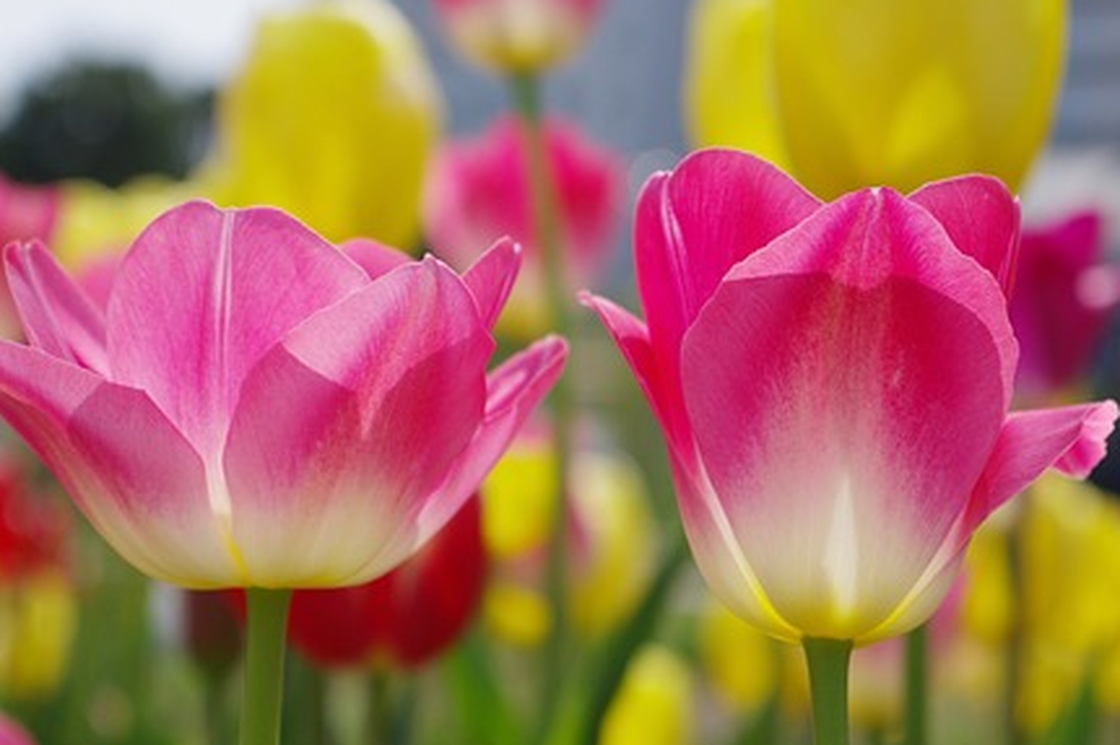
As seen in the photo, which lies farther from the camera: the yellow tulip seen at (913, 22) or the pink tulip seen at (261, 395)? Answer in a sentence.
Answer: Comparing the yellow tulip seen at (913, 22) with the pink tulip seen at (261, 395), the object at greater depth is the yellow tulip.
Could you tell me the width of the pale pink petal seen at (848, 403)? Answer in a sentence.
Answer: To grasp the pale pink petal seen at (848, 403), the gripper must open about 4.3 cm.
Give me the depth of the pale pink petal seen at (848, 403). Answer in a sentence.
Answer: The distance between the lens and the pale pink petal seen at (848, 403) is 40.0 cm.
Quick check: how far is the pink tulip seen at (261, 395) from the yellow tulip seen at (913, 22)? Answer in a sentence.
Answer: A straight line from the pink tulip seen at (261, 395) to the yellow tulip seen at (913, 22) would be 18.7 cm long.
